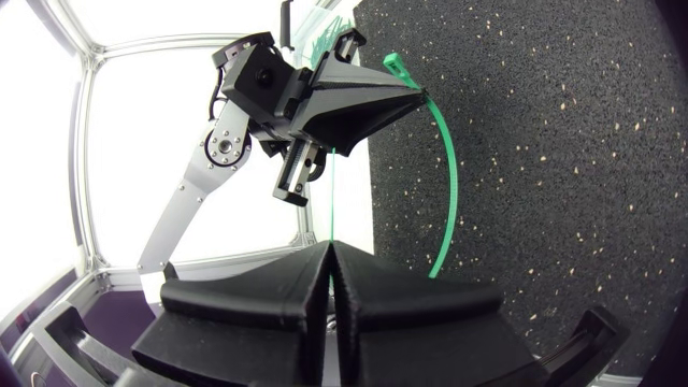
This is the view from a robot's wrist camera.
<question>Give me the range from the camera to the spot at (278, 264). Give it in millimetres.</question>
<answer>67 millimetres</answer>
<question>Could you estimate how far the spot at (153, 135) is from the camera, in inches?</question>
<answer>23.1 inches</answer>
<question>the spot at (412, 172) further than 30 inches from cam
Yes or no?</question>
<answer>no</answer>
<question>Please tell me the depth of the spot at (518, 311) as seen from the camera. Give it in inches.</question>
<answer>7.8 inches</answer>
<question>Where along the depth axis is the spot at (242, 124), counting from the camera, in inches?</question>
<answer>8.9 inches</answer>
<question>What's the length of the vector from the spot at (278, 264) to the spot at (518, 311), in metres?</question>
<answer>0.302 metres</answer>
